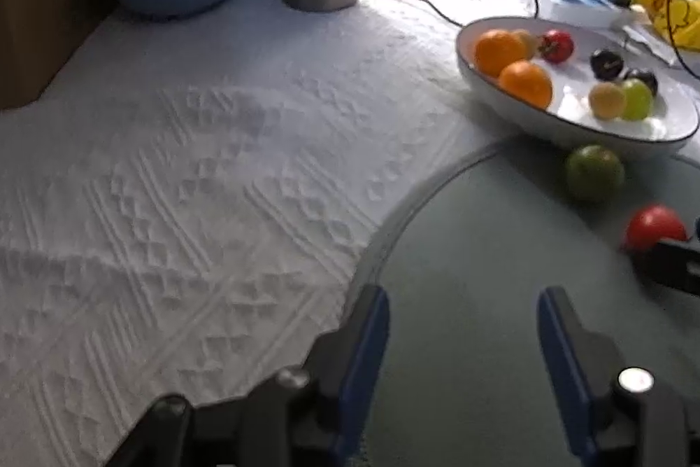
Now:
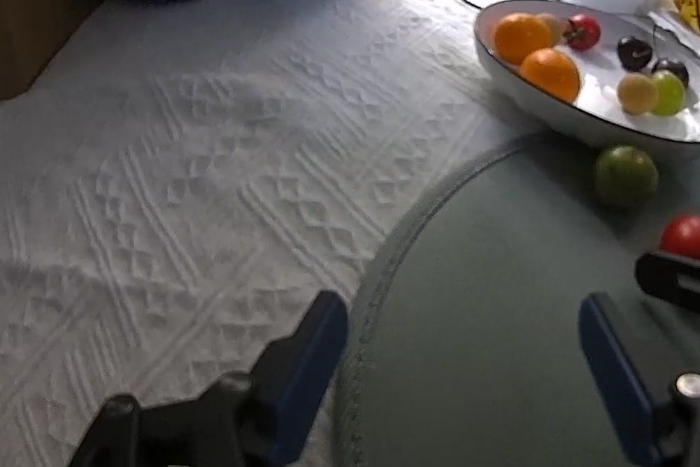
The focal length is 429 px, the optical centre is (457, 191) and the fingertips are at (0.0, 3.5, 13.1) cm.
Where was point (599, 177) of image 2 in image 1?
[570, 174]
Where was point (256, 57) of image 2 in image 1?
[256, 72]
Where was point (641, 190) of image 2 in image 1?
[608, 185]
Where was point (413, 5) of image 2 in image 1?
[399, 24]
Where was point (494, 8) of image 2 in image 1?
[474, 25]
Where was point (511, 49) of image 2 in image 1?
[489, 63]
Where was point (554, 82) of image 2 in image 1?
[529, 91]
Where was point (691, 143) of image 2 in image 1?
[656, 142]
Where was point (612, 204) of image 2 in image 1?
[583, 199]
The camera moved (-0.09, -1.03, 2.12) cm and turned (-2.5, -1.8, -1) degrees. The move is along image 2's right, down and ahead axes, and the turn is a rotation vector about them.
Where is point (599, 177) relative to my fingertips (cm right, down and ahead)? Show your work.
Match in image 1: (570, 174)
Lens distortion: small
Without the rotation = (570, 174) rotated by (2.5, 1.8, 1) degrees = (585, 157)
Disparity in y = 157 - 177 = -20 px
Pixels from centre = 157 - 191 = -34 px
Depth = (focal length * move down - pixels from centre * move ahead) / disparity = (429 * (-1.03) - (-34) * 2.12) / (-20) = (-441.87 - (-72.08)) / (-20) = -369.79 / (-20) = 18.5 cm
Right of the camera ≈ 6.4 cm
Down from the camera ≈ -0.6 cm
Offset = (right, down, depth) - fingertips = (6.4, -0.6, 18.5) - (0.0, 3.5, 13.1) = (6.4, -4.1, 5.4) cm
Between the fingers? no
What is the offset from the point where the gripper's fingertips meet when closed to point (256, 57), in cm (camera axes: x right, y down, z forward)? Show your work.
Match in image 1: (256, 72)
Lens distortion: significant, but it mostly cancels in the depth
Without the rotation = (256, 72) rotated by (2.5, 1.8, 1) degrees = (272, 50)
Disparity in x = 272 - 256 = 16 px
Pixels from centre = 272 - 457 = -185 px
Depth = (focal length * move right - pixels from centre * move ahead) / disparity = (429 * (-0.09) - (-185) * 2.12) / 16 = (-38.61 - (-392.2)) / 16 = 353.59 / 16 = 22.1 cm
Right of the camera ≈ -11.7 cm
Down from the camera ≈ -7.8 cm
Offset = (right, down, depth) - fingertips = (-11.7, -7.8, 22.1) - (0.0, 3.5, 13.1) = (-11.7, -11.3, 9.0) cm
Between the fingers? no
